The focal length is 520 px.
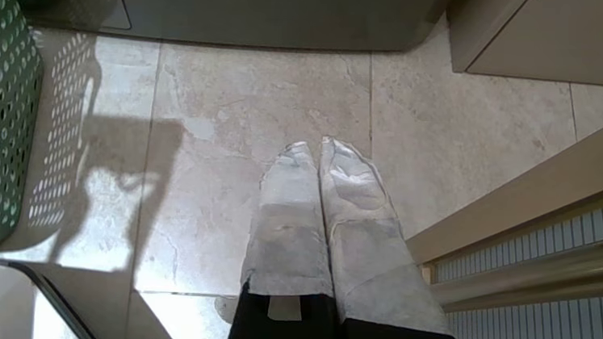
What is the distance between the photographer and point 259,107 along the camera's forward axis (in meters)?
0.796

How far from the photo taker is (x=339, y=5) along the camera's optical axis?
0.705 meters

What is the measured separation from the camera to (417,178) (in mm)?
797

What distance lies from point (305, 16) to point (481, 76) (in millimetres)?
321

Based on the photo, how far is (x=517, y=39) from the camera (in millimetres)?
753

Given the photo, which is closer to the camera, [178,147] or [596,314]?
[596,314]

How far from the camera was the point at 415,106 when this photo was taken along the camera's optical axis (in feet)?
2.719

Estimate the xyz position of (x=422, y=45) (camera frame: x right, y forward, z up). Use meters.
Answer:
(0.194, 0.861, 0.204)

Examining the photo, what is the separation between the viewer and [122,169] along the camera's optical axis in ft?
2.434

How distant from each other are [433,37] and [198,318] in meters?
0.580

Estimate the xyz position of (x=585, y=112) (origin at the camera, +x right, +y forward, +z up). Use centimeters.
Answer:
(46.0, 86.6, 9.3)

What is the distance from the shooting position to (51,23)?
2.491 feet

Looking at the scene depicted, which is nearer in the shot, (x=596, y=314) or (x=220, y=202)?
(x=596, y=314)

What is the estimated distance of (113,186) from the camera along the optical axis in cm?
73.4

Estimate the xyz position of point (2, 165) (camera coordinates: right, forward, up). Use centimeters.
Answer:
(-37.3, 61.5, 0.6)

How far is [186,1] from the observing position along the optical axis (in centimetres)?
69.3

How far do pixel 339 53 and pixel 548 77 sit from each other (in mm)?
340

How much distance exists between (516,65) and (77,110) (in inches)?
26.61

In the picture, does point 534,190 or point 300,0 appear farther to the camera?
point 300,0

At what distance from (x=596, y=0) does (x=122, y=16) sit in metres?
0.630

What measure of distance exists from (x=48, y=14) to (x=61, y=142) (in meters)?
0.187
